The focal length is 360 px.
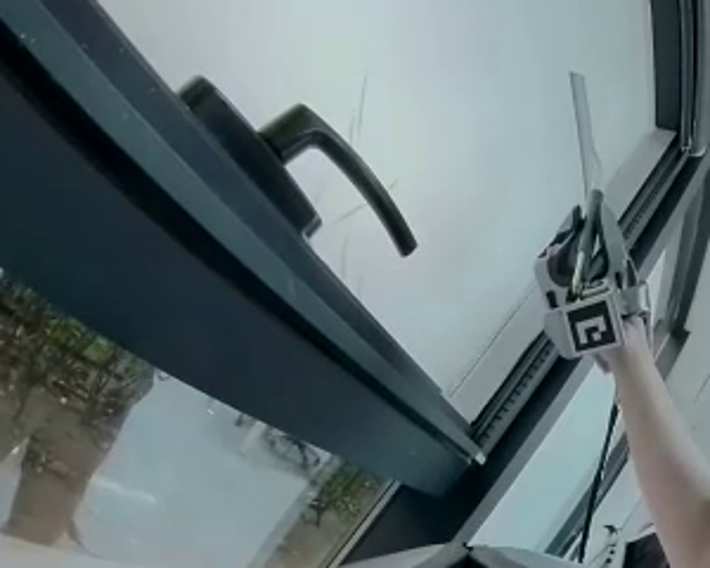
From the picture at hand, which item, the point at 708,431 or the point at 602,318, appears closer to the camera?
the point at 602,318

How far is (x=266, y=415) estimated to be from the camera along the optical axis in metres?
0.236

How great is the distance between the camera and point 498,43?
33.1 centimetres

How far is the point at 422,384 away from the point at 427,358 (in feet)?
0.324

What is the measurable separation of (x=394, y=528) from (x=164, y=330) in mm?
424

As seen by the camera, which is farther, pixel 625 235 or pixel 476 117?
pixel 625 235

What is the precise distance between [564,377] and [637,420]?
153 mm

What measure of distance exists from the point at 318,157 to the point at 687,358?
2738 mm

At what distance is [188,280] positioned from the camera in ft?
0.618

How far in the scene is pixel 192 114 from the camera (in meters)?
0.186

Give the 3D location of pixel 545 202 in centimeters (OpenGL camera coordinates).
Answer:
(25.9, 12.7, -46.4)

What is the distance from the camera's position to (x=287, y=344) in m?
0.231

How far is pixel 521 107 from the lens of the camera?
37.9 cm

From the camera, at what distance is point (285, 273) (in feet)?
0.679

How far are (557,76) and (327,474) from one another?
58.4cm

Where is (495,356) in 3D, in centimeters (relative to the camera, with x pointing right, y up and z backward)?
(19.5, -9.8, -46.7)

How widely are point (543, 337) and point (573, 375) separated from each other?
0.246 feet

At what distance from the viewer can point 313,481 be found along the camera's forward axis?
0.409 meters

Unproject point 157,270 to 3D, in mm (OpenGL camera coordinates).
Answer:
(-97, 9, -179)

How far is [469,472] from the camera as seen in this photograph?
0.417 metres

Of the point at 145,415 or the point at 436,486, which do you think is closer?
the point at 145,415

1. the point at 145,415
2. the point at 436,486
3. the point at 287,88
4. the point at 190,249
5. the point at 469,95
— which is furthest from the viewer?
the point at 436,486

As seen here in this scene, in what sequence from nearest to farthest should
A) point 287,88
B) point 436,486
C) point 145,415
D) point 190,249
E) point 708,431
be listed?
1. point 190,249
2. point 287,88
3. point 145,415
4. point 436,486
5. point 708,431
